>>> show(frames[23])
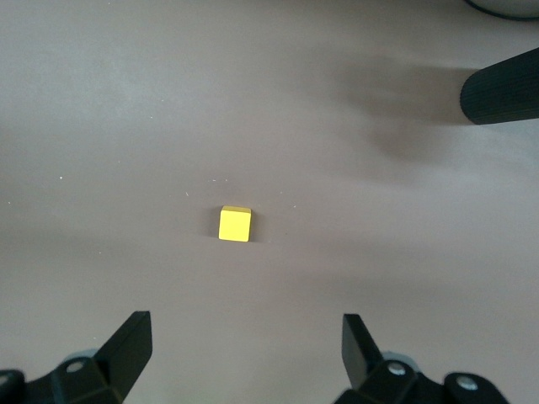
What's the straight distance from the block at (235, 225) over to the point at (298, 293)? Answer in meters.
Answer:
0.198
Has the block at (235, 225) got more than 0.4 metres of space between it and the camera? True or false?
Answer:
true
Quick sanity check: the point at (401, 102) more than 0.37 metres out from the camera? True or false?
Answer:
true
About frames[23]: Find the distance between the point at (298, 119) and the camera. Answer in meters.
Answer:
0.564
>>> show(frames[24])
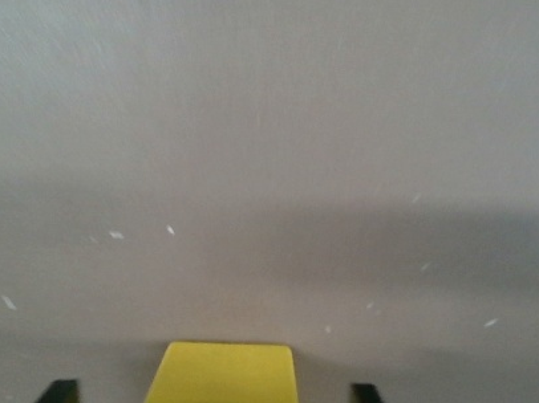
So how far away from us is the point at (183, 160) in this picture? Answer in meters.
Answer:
0.196
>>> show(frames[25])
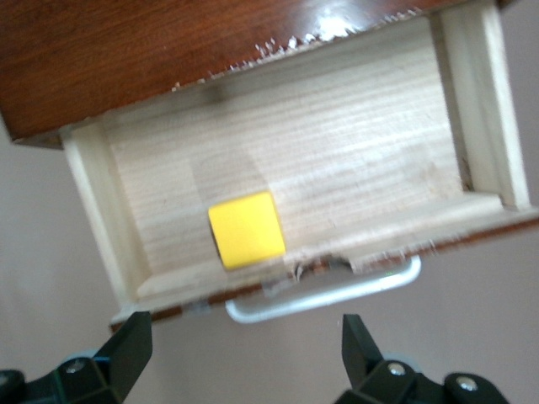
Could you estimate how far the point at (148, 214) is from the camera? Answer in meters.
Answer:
0.296
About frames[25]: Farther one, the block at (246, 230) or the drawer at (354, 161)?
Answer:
drawer
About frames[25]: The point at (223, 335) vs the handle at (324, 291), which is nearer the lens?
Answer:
handle at (324, 291)
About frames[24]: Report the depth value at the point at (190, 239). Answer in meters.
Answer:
0.201
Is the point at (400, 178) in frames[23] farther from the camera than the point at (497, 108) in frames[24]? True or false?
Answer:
true
